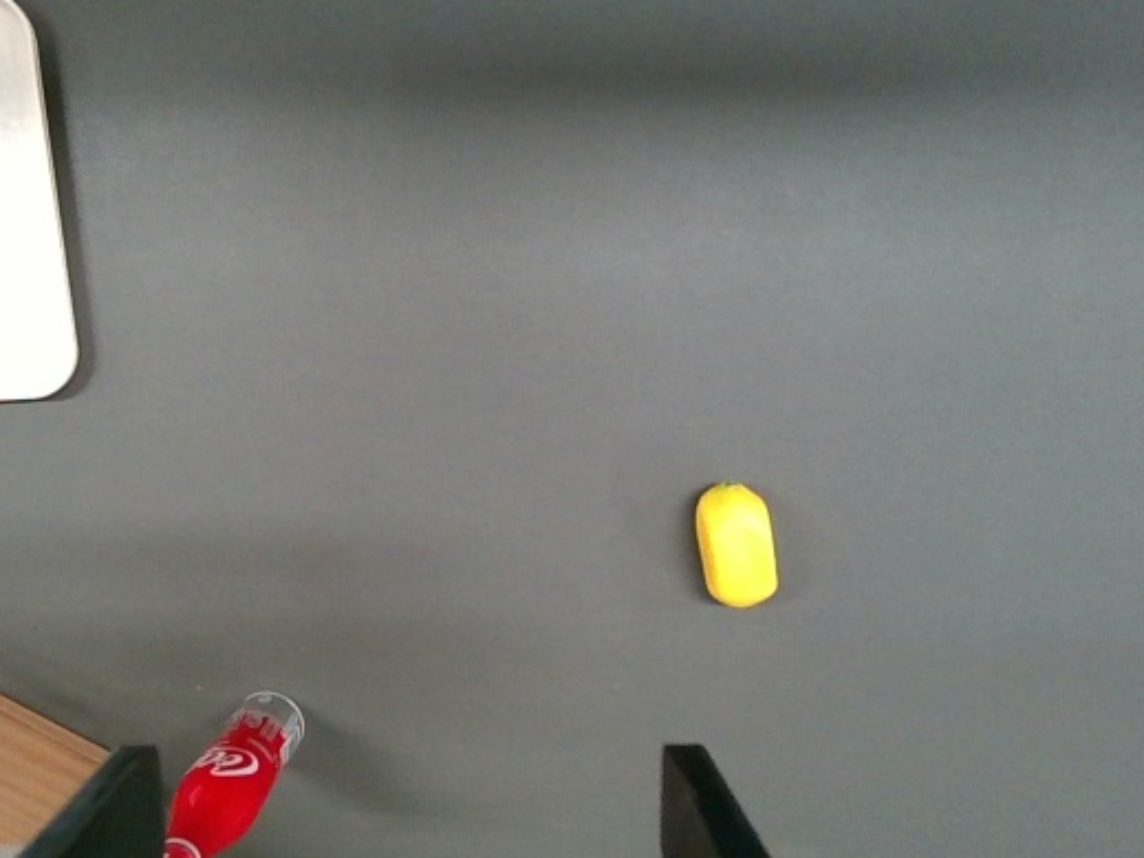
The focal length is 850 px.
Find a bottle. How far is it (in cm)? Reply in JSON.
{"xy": [221, 795], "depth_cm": 51.0}
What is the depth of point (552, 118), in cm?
53.7
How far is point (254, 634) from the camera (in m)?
0.620
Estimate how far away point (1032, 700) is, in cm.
58.0
